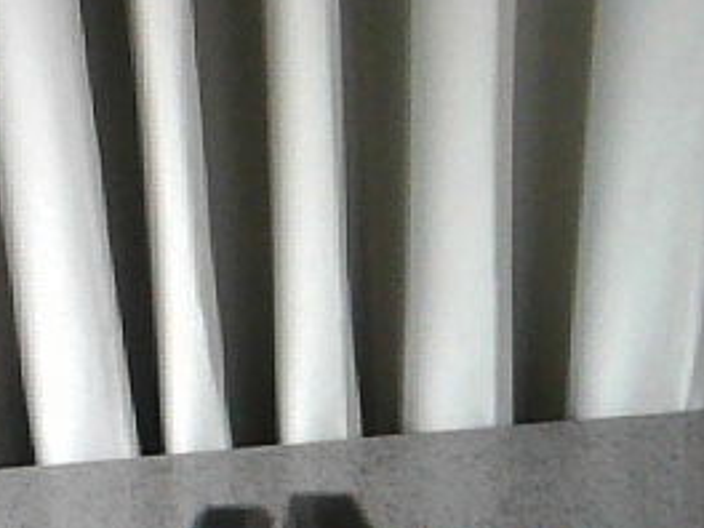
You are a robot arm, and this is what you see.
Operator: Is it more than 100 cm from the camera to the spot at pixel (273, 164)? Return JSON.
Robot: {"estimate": false}
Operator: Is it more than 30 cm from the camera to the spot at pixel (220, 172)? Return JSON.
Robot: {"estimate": true}
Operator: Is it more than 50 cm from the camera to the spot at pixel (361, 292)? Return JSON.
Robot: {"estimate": true}
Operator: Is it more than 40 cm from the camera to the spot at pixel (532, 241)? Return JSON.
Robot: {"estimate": true}
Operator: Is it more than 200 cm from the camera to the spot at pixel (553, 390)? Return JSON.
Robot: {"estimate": false}
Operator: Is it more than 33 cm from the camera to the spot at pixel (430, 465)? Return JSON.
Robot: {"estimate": true}
